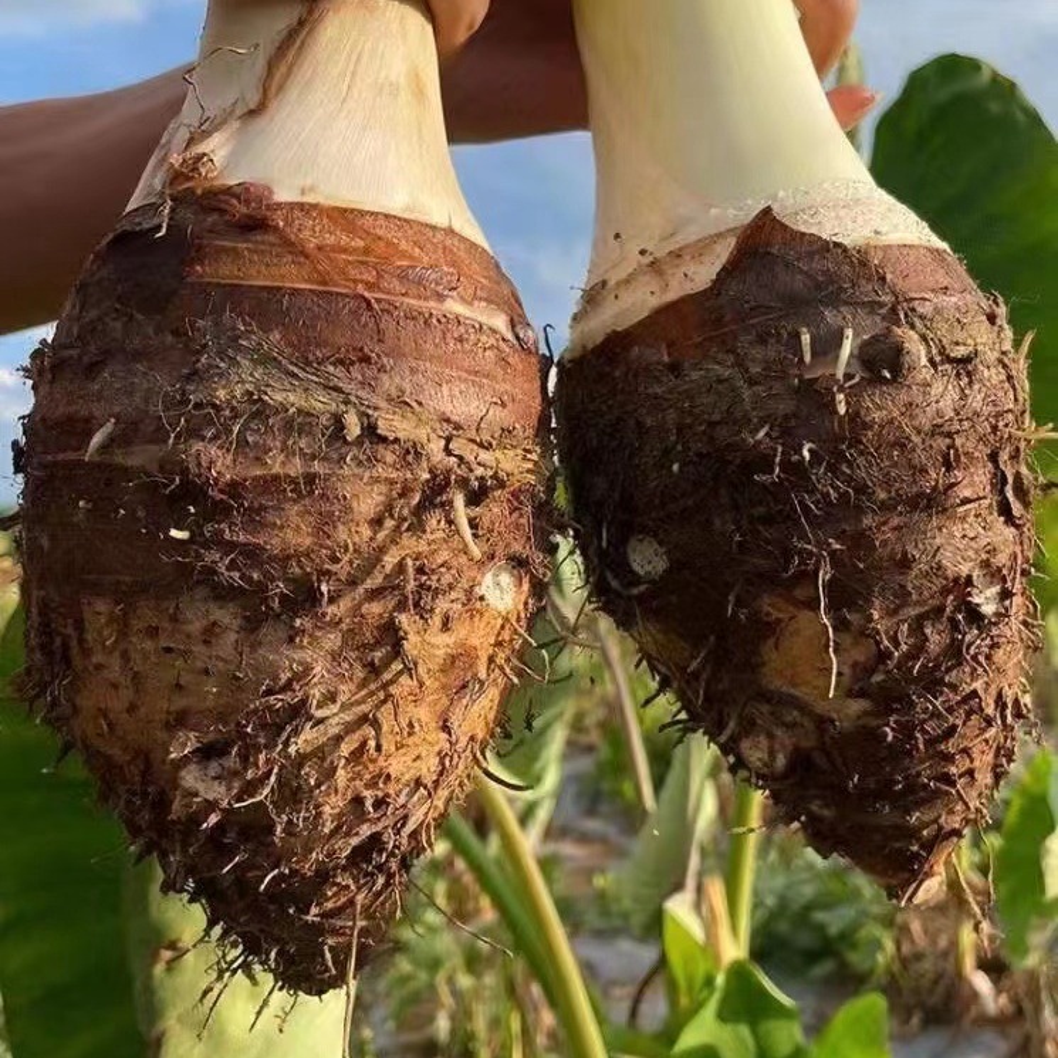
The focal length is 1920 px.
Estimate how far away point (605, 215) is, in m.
0.499
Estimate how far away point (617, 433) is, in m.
0.481
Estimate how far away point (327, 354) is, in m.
0.442
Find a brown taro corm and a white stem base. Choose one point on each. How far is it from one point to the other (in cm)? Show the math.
Brown taro corm: at (284, 548), depth ≈ 43.7 cm
White stem base: at (719, 242), depth ≈ 47.4 cm
Offset across the image ≈ 12.7 cm
Depth offset = 47.4 − 43.7 = 3.7 cm
Distance = √(offset across the image² + depth offset²) = √(12.7² + 3.7²) = 13.2 cm
